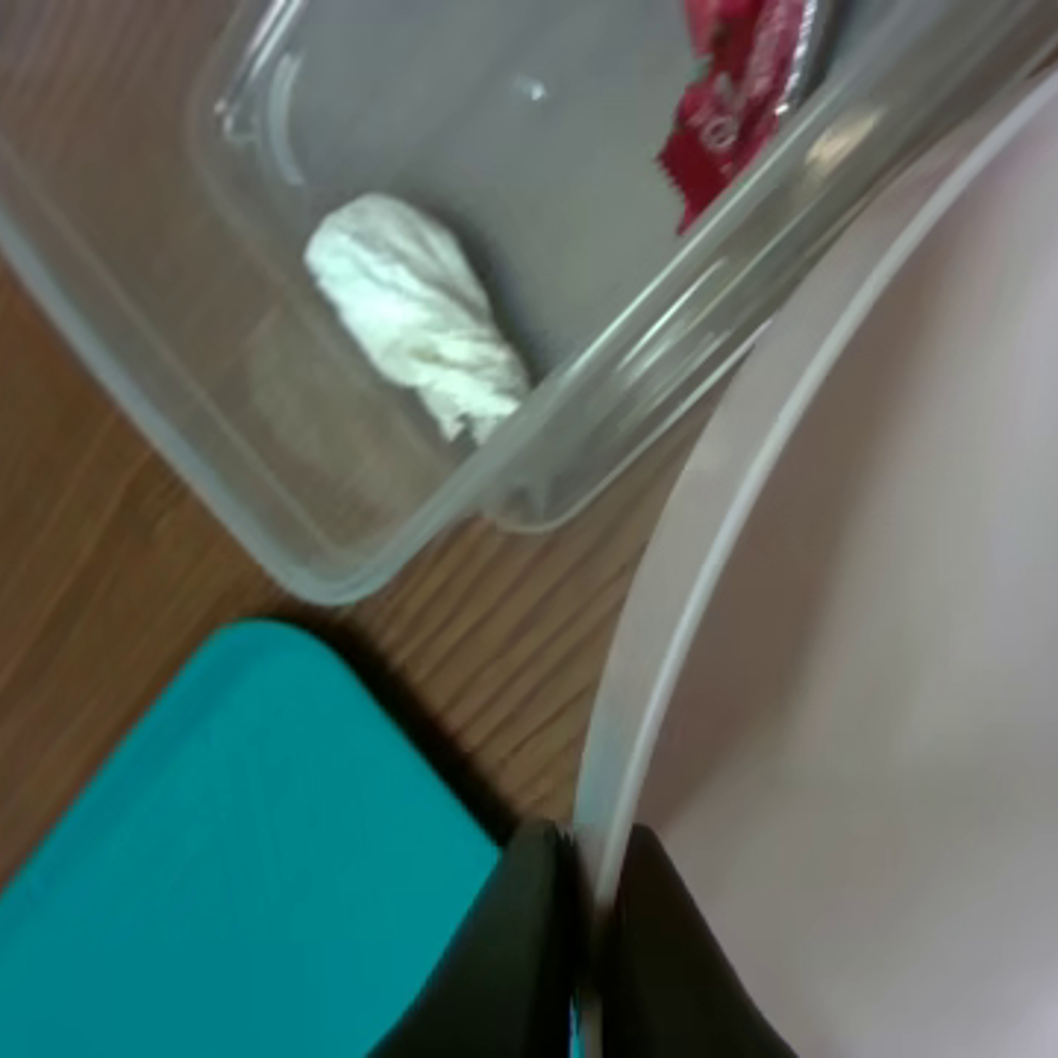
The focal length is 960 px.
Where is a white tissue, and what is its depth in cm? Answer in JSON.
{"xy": [386, 260], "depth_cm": 26.7}
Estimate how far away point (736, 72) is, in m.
0.218
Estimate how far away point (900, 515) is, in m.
0.112
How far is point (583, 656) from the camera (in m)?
0.310
